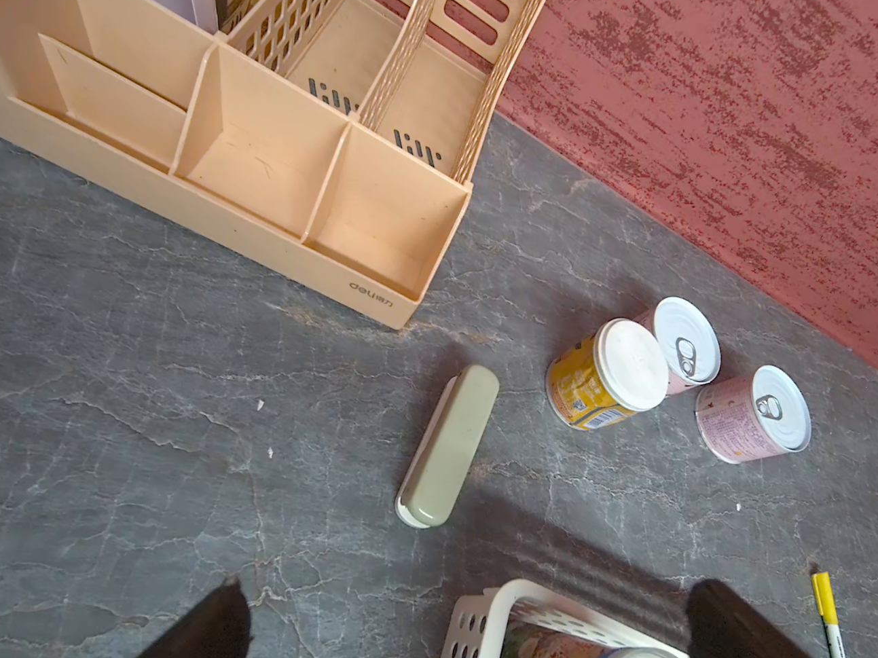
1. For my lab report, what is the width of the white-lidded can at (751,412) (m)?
0.097 metres wide.
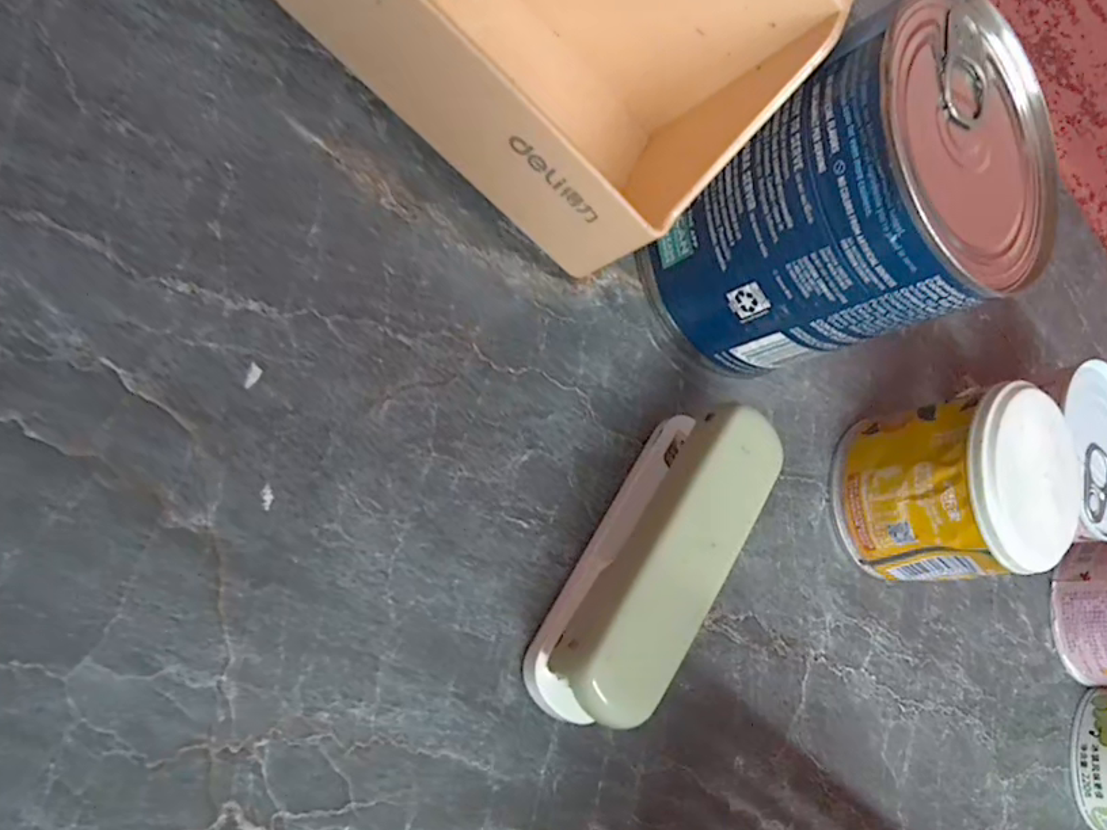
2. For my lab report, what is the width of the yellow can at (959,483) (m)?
0.062 metres wide.
